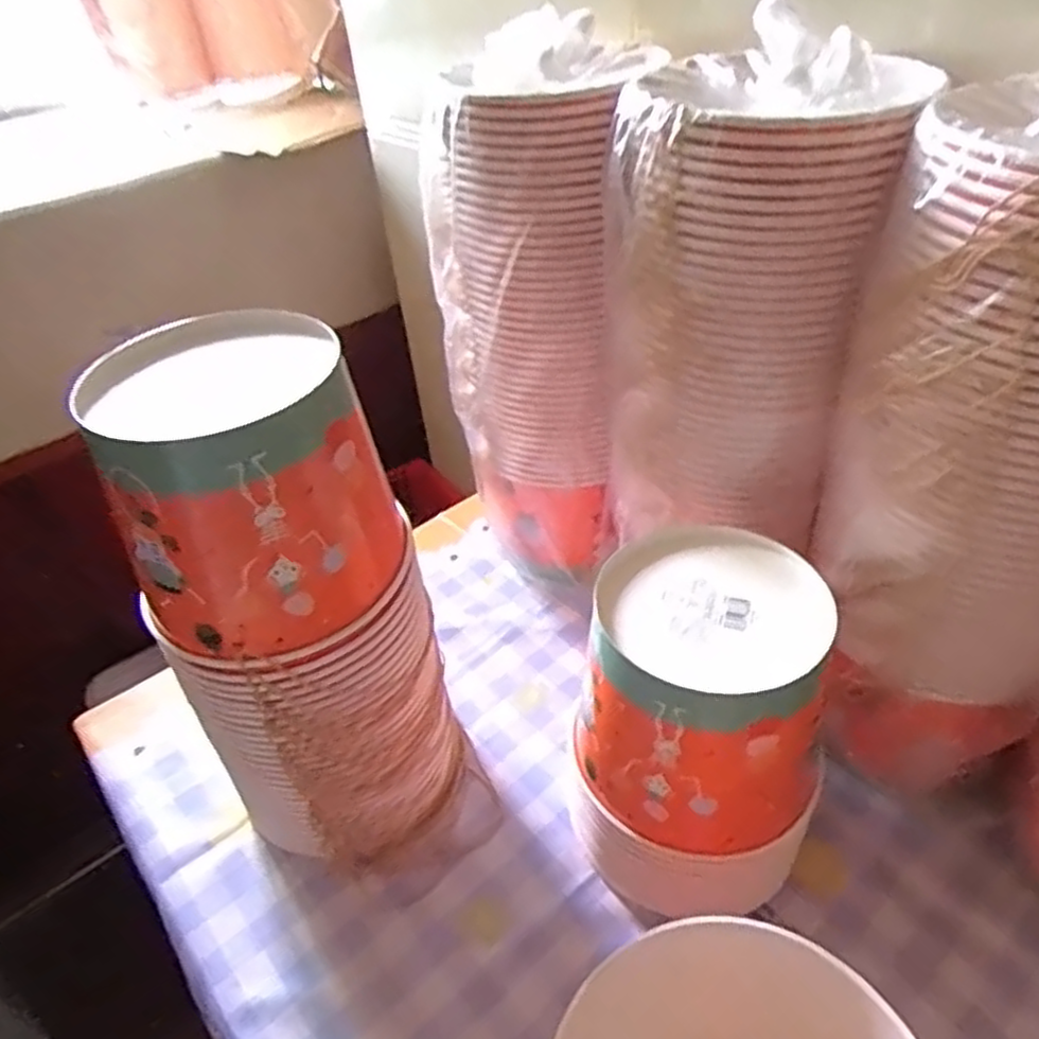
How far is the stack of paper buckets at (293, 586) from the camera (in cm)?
48.6
